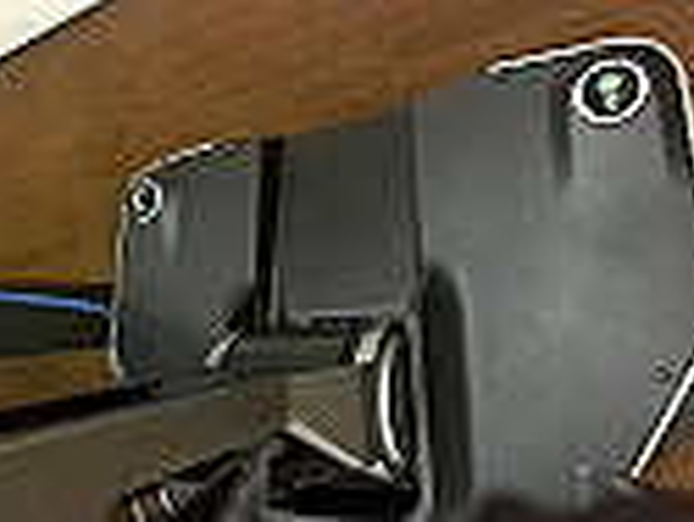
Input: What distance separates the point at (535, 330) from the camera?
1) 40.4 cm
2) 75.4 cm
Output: 1) 40.4 cm
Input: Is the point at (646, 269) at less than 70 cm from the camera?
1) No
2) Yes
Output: 2) Yes
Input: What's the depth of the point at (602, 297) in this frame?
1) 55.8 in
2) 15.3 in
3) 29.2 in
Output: 2) 15.3 in
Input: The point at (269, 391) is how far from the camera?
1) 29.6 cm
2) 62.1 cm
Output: 1) 29.6 cm
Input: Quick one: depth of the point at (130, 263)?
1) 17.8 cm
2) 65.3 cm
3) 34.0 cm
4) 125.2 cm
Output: 2) 65.3 cm
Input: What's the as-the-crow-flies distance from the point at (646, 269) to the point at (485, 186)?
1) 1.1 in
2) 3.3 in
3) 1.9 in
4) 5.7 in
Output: 4) 5.7 in
